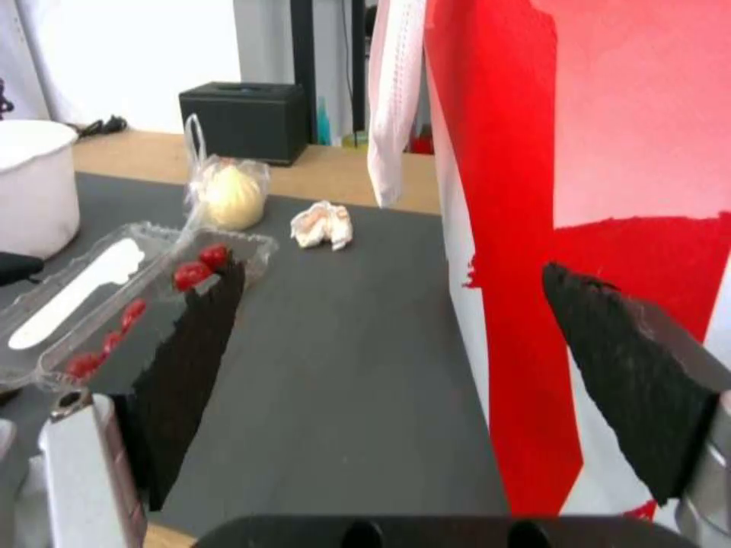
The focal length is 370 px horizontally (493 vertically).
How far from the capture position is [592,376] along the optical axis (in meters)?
0.10

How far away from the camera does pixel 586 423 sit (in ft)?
0.48

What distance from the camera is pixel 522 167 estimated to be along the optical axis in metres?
0.14

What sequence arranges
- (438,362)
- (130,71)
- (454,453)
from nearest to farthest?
(454,453) → (438,362) → (130,71)

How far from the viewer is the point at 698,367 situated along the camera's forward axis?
7.4 centimetres

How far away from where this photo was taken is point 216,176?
477mm

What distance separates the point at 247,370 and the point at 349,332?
94 millimetres

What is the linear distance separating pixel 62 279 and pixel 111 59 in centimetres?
63.9

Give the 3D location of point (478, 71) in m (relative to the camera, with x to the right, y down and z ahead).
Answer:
(0.045, -0.062, 0.152)

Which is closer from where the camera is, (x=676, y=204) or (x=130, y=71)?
(x=676, y=204)

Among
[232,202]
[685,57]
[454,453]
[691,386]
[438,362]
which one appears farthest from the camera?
[232,202]

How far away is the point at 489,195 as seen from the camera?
16.4cm

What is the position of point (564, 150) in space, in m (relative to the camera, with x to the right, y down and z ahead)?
(0.069, -0.033, 0.131)

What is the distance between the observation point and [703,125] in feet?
0.34

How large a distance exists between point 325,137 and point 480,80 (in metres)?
0.94

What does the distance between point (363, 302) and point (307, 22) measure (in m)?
0.67

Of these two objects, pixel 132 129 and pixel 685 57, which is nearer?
pixel 685 57

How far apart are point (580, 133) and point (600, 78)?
0.045 feet

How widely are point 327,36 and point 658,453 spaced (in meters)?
1.28

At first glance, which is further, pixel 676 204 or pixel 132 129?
pixel 132 129

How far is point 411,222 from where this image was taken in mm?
514

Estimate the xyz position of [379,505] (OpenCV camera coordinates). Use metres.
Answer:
(0.007, 0.110, 0.234)

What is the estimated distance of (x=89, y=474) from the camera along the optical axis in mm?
61
